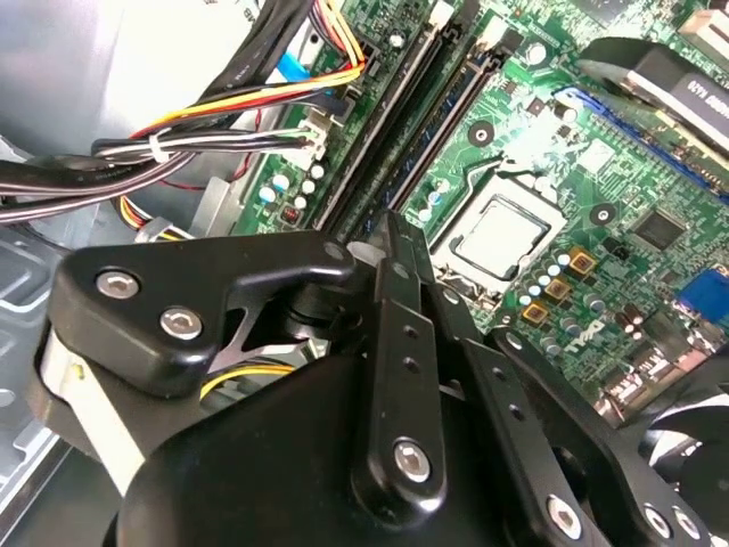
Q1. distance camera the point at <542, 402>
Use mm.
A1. 107

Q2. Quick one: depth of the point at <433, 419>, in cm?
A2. 7.4

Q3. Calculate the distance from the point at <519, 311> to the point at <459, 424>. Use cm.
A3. 17.9

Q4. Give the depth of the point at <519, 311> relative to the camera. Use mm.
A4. 252

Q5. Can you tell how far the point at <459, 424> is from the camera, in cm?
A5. 8.6

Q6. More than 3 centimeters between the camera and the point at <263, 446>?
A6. Yes.

